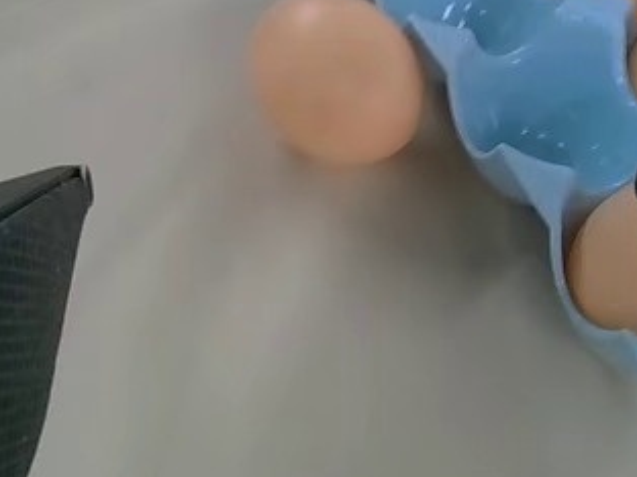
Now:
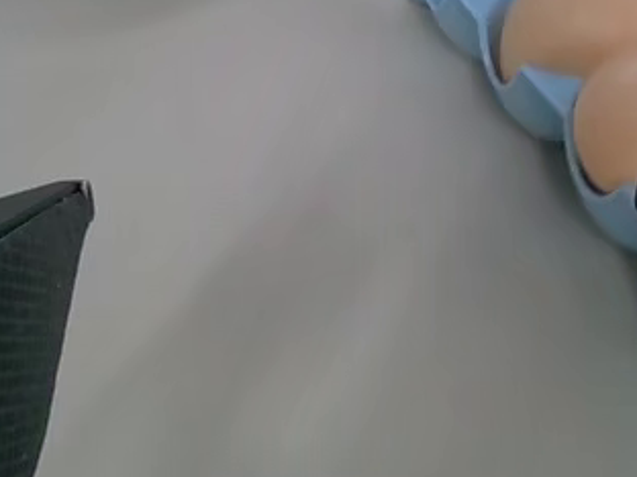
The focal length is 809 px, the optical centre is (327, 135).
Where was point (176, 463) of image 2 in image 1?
[52, 446]
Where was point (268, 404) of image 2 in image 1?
[147, 379]
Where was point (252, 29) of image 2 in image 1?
out of view
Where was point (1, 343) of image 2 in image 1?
on the gripper
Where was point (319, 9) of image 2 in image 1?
out of view
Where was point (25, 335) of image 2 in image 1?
on the gripper
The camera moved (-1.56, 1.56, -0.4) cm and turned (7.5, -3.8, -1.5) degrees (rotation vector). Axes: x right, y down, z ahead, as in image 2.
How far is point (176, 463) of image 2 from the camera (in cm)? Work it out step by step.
Same point in image 1: (52, 446)
Lens distortion: small
With the camera's turn undone = (52, 446) rotated by (-7.5, 3.8, 1.5) degrees = (86, 559)
Disparity in y = 559 - 463 = 96 px
Pixels from centre = 559 - 135 = 424 px
Depth = (focal length · move down - pixels from centre · move ahead) / disparity = (809 · 1.56 - 424 · (-0.4)) / 96 = (1262.04 - (-169.6)) / 96 = 1431.64 / 96 = 14.9 cm
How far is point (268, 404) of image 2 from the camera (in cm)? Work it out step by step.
Same point in image 1: (147, 379)
Lens distortion: small
With the camera's turn undone = (147, 379) rotated by (-7.5, 3.8, 1.5) degrees = (187, 492)
Disparity in y = 492 - 404 = 88 px
Pixels from centre = 492 - 135 = 357 px
Depth = (focal length · move down - pixels from centre · move ahead) / disparity = (809 · 1.56 - 357 · (-0.4)) / 88 = (1262.04 - (-142.8)) / 88 = 1404.84 / 88 = 16.0 cm
